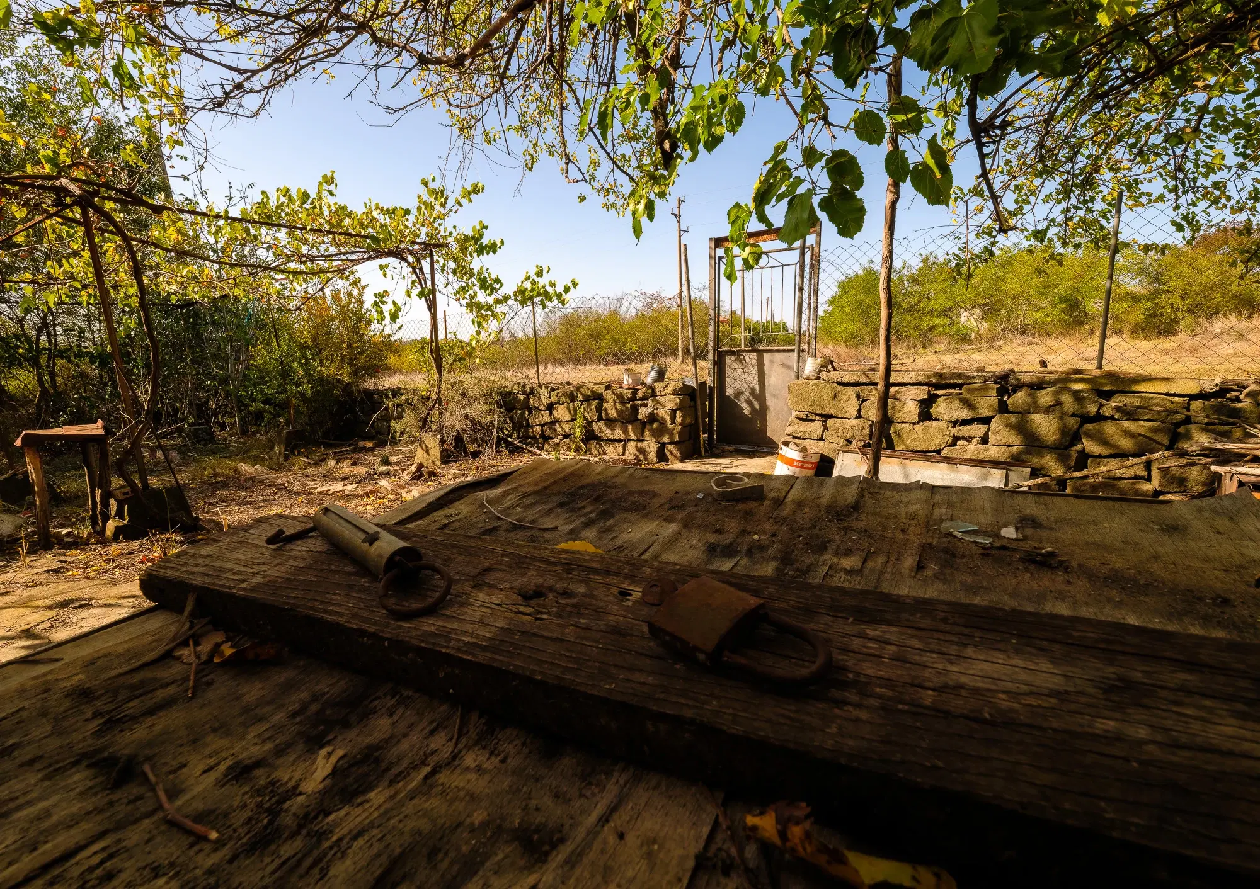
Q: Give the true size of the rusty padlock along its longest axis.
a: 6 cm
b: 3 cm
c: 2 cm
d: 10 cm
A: d
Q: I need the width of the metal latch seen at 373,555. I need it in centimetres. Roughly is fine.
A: 3 cm
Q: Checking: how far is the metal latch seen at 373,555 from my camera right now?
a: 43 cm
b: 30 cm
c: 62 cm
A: a
